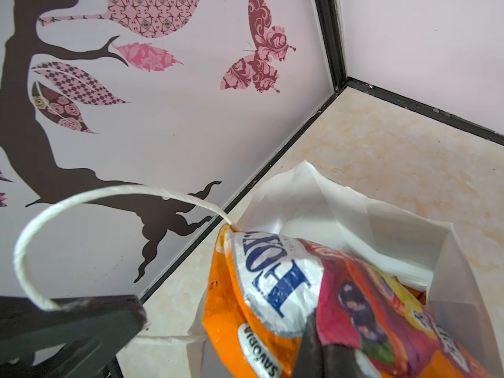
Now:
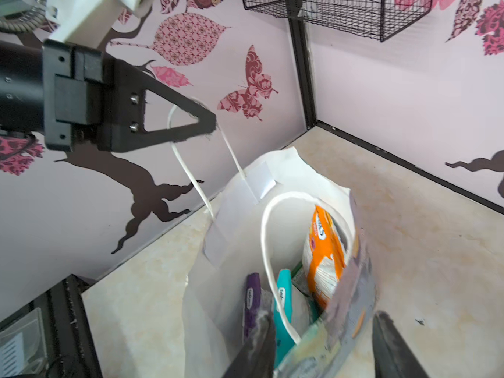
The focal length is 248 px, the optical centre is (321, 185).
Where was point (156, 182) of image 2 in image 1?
[165, 196]
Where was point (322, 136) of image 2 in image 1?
[358, 101]
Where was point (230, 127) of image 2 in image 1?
[240, 109]
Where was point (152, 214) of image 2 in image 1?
[169, 232]
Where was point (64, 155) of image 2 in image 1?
[36, 197]
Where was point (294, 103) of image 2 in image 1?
[317, 61]
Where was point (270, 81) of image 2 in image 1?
[284, 34]
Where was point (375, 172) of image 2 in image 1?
[440, 148]
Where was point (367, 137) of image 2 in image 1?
[421, 96]
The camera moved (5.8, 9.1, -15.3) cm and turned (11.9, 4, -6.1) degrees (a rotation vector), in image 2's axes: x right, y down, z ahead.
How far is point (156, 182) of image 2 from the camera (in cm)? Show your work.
In image 1: (165, 196)
Lens distortion: small
Corrected for the turn = (165, 196) rotated by (-11.9, -4, 6.1) degrees = (132, 231)
Disparity in y = 231 - 182 = 49 px
Pixels from centre = 231 - 185 = 46 px
Depth = (focal length * move down - pixels from centre * move ahead) / disparity = (248 * 9.1 - 46 * (-15.3)) / 49 = (2256.8 - (-703.8)) / 49 = 2960.6 / 49 = 60.4 cm
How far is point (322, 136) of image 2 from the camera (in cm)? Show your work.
In image 1: (358, 101)
Lens distortion: small, but non-square pixels can throw off triangulation
Estimated depth ≈ 78.1 cm
